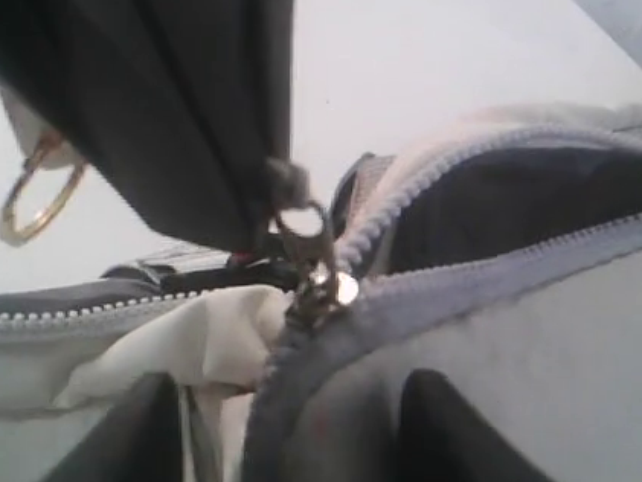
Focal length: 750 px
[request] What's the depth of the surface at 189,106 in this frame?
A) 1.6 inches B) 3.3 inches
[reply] B)
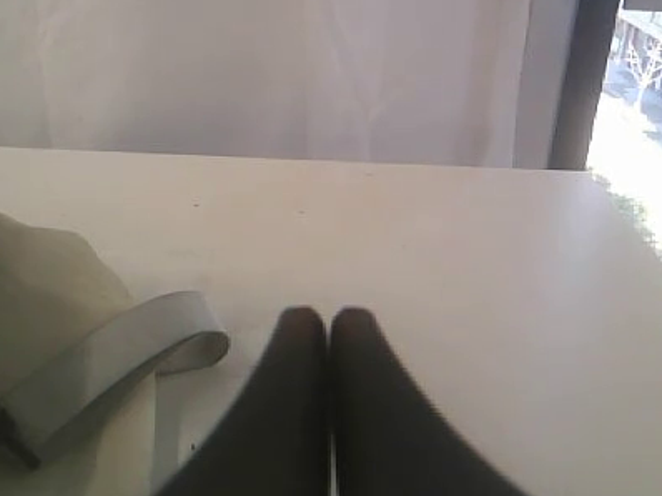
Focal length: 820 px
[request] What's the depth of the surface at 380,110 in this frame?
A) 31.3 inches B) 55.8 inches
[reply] A)
